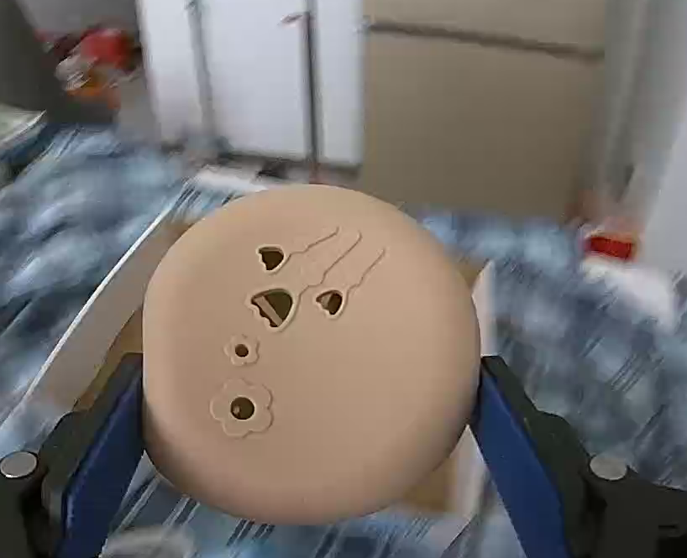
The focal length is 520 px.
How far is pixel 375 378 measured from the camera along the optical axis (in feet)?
0.33

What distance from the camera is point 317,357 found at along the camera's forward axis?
10.1 cm

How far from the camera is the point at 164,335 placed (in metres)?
0.10

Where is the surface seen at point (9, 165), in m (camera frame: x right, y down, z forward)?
(-0.376, -0.121, 0.485)

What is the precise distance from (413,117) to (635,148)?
73.6 cm

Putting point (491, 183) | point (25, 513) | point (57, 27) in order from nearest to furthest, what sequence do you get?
point (25, 513) < point (491, 183) < point (57, 27)

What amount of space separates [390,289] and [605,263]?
1.233 feet

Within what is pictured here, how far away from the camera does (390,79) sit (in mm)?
1064

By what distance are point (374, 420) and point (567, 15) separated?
103.9cm

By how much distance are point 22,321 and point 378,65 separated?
936 mm

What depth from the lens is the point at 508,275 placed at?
38.4cm

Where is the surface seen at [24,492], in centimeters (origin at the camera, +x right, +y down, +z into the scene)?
(-4.8, 3.5, 6.4)

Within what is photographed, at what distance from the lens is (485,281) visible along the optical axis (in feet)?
1.08

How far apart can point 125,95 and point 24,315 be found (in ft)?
8.25

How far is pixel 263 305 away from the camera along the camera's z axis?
4.13 inches

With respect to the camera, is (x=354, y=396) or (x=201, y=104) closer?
(x=354, y=396)

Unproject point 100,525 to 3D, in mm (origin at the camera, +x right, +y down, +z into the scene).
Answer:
(-41, 44, 75)

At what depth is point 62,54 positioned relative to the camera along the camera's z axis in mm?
2462

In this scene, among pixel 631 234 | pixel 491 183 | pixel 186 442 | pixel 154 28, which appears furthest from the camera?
pixel 154 28

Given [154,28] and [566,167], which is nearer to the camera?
[566,167]

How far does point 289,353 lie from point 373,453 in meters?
0.03

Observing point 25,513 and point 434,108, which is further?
point 434,108

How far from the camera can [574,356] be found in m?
0.33
